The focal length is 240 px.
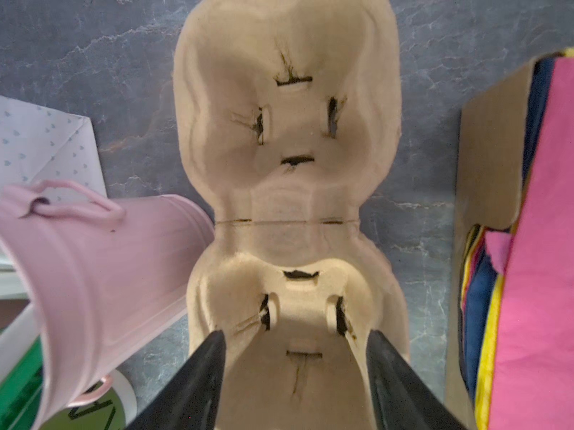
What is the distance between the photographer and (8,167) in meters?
0.156

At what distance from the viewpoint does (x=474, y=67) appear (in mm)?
139

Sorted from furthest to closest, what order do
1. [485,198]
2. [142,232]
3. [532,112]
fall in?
1. [142,232]
2. [485,198]
3. [532,112]

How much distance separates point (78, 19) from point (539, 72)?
1.061 feet

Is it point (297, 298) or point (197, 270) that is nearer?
point (197, 270)

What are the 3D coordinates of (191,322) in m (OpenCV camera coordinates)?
(-0.048, 0.050, 0.124)

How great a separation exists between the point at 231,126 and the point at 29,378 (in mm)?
130

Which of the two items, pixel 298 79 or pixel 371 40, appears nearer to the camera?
pixel 371 40

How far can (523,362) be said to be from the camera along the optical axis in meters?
0.105

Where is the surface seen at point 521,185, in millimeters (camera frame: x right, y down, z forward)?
(93, -11, 93)

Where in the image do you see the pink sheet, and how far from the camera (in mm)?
(573,223), 89 mm

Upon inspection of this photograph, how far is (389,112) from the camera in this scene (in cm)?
10.1

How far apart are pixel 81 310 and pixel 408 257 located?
0.173m

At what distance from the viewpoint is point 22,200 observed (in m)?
0.102

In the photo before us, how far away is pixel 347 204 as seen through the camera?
108 mm

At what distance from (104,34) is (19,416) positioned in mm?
248

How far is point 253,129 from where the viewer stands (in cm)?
14.7

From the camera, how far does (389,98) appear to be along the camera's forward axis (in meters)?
0.100
